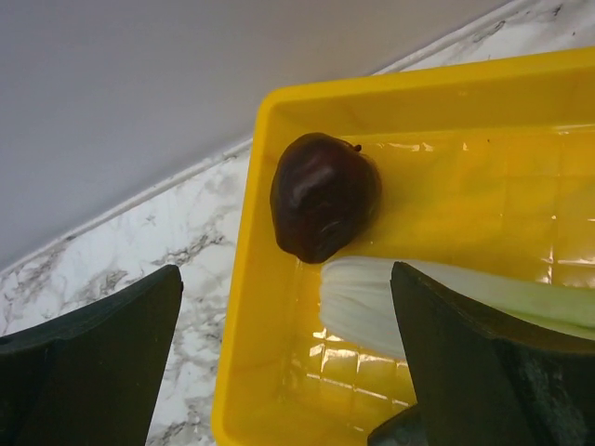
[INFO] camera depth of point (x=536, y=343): 67 millimeters
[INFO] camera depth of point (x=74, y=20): 205 millimeters
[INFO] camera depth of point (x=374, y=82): 221 millimeters
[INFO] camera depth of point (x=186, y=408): 334 millimeters
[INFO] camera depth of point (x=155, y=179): 401 millimeters
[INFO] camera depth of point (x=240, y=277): 247 millimeters
